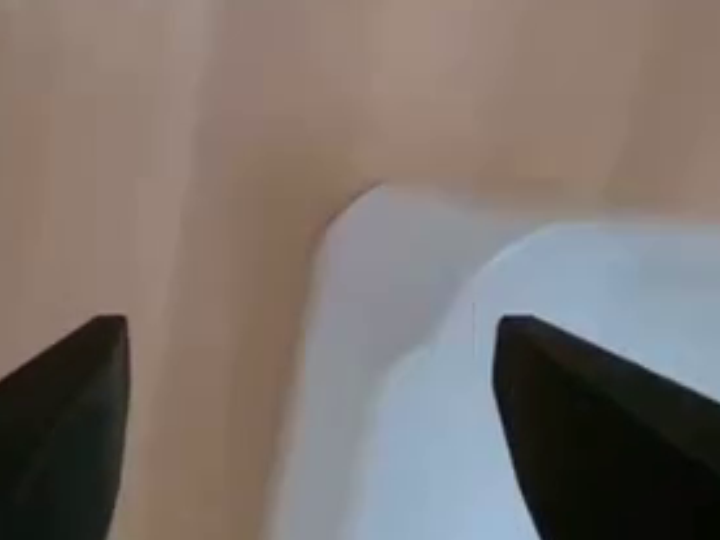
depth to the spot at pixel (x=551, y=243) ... 0.289 meters.
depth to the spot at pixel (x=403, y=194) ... 0.260 meters.
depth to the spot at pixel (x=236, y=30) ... 0.224 meters.
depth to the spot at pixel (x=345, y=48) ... 0.240 meters.
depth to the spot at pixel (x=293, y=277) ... 0.252 meters.
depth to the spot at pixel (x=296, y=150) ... 0.241 meters.
